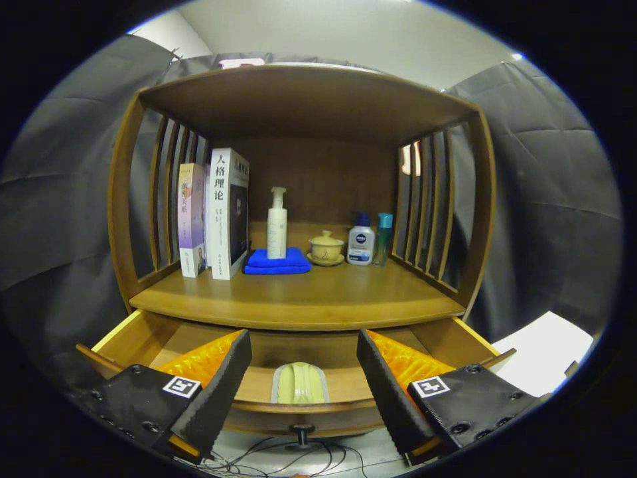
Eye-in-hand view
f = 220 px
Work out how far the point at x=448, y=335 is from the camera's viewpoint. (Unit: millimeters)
approximately 273 millimeters

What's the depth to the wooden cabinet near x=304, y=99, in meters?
approximately 0.31 meters

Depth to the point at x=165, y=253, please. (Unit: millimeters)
approximately 356 millimeters

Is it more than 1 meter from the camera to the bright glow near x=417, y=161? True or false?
false

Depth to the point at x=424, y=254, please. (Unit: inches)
approximately 17 inches

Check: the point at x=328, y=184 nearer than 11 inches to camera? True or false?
false

